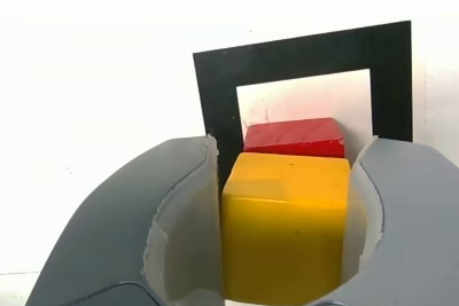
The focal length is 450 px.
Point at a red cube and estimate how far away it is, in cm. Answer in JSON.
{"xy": [302, 138], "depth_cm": 18.6}
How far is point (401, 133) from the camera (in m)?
0.210
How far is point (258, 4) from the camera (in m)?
0.198
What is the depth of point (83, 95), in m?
0.223
